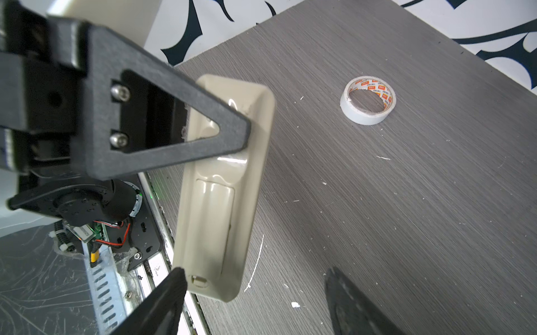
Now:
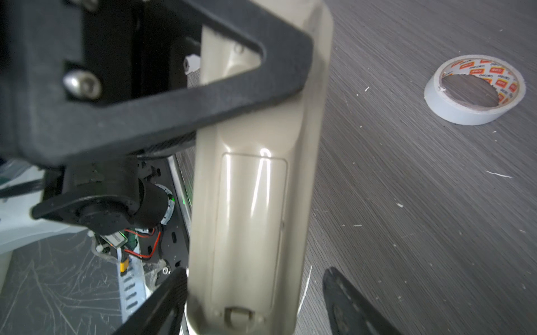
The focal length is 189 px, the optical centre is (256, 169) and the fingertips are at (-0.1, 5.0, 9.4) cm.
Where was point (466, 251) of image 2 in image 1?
[364, 210]
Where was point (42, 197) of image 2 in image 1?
[18, 190]
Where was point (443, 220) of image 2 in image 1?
[351, 191]
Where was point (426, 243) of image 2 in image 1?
[341, 208]
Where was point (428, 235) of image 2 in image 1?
[342, 202]
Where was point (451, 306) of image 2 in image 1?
[355, 247]
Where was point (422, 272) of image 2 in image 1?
[338, 228]
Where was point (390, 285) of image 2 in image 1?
[318, 240]
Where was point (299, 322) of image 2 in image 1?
[255, 277]
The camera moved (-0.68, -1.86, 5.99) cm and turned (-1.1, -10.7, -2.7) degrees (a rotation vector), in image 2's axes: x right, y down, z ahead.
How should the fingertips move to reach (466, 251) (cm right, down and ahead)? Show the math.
Same point in image 1: (364, 210)
Lens distortion: small
Corrected for the turn = (364, 210) rotated by (1.1, 10.7, 2.7) degrees = (414, 218)
Shift in x = 414 − 466 = -52 px
Pixels from centre = 414 − 256 = 158 px
Depth = (focal length × move right − pixels from centre × move ahead) ÷ shift = (189 × (-0.68) − 158 × 5.99) ÷ (-52) = (-128.52 − 946.42) ÷ (-52) = -1074.94 ÷ (-52) = 20.7 cm
Right of the camera ≈ 23.2 cm
Down from the camera ≈ 8.4 cm
Offset = (right, down, depth) − fingertips = (23.2, 8.4, 20.7) − (-0.1, 5.0, 9.4) = (23.3, 3.4, 11.3) cm
Would closing now pinch that exact spot? no
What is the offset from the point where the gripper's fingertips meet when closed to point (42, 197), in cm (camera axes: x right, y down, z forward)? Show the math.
Same point in image 1: (18, 190)
Lens distortion: small
Corrected for the turn = (18, 190) rotated by (1.1, 10.7, 2.7) degrees = (92, 174)
Shift in x = 92 − 42 = 50 px
Pixels from centre = 92 − 256 = -164 px
Depth = (focal length × move right − pixels from centre × move ahead) ÷ shift = (189 × (-0.68) − (-164) × 5.99) ÷ 50 = (-128.52 − (-982.36)) ÷ 50 = 853.84 ÷ 50 = 17.1 cm
Right of the camera = (x − centre x) × depth ÷ focal length = (42 − 256) × 17.1 ÷ 189 = -19.4 cm
Down from the camera = (y − centre y) × depth ÷ focal length = (197 − 169) × 17.1 ÷ 189 = 2.5 cm
Offset = (right, down, depth) − fingertips = (-19.4, 2.5, 17.1) − (-0.1, 5.0, 9.4) = (-19.3, -2.5, 7.7) cm
Would closing now pinch that exact spot? no
